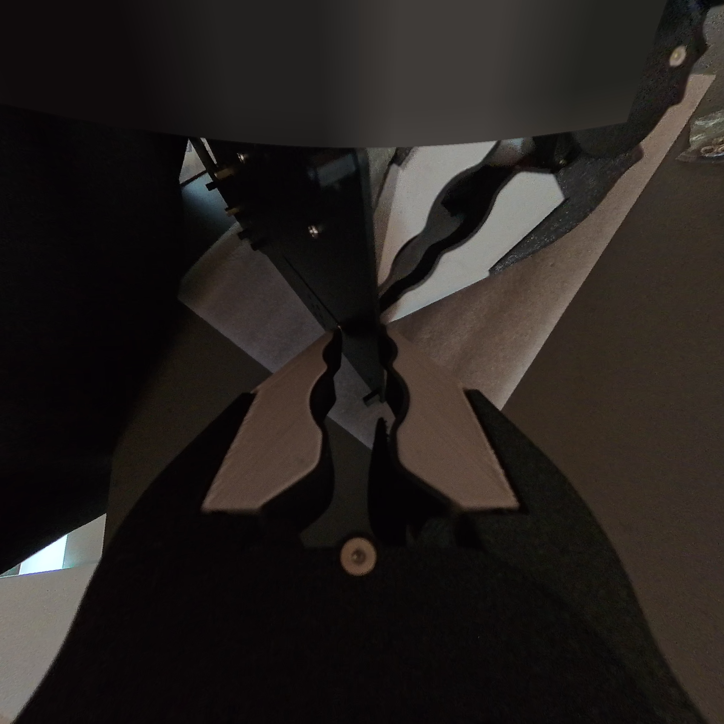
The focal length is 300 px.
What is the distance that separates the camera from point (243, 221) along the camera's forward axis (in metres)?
0.235

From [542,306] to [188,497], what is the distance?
17.9cm

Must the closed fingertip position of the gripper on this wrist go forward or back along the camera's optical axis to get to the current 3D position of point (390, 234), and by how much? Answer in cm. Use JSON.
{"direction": "back", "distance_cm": 3.0}

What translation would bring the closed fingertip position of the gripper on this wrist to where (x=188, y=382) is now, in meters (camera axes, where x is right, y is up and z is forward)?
(-0.125, -0.030, 0.069)

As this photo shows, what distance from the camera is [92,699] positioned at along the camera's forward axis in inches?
1.49

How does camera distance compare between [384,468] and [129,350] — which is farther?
[129,350]

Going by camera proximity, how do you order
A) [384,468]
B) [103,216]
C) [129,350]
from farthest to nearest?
[129,350] > [103,216] > [384,468]

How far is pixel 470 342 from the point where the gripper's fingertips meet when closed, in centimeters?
6.3

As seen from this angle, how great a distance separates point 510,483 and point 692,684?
0.360 ft

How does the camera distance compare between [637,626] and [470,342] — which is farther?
[470,342]

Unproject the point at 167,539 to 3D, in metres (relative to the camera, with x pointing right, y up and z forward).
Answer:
(-0.037, -0.034, 0.058)

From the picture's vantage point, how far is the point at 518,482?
68 millimetres

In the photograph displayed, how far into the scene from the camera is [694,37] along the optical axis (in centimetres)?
10.5

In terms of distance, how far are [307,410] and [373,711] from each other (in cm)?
6.0

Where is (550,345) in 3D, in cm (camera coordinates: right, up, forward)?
(9.7, 0.8, 15.6)

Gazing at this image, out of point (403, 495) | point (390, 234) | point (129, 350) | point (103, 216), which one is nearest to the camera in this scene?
point (403, 495)

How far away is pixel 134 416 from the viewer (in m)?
0.224

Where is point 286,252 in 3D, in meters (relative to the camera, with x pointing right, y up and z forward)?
(-0.041, 0.059, 0.164)

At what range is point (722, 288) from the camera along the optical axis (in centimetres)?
14.3

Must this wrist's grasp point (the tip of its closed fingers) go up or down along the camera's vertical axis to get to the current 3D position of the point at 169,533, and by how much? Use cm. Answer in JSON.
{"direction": "down", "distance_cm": 4.8}

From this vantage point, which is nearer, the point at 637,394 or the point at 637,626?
the point at 637,626

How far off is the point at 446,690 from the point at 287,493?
0.041 meters

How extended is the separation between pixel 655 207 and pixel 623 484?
0.509ft

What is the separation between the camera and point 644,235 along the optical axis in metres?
0.165

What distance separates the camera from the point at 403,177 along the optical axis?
0.114 meters

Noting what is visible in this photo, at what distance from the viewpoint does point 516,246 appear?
13.2 cm

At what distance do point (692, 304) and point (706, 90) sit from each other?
16.3cm
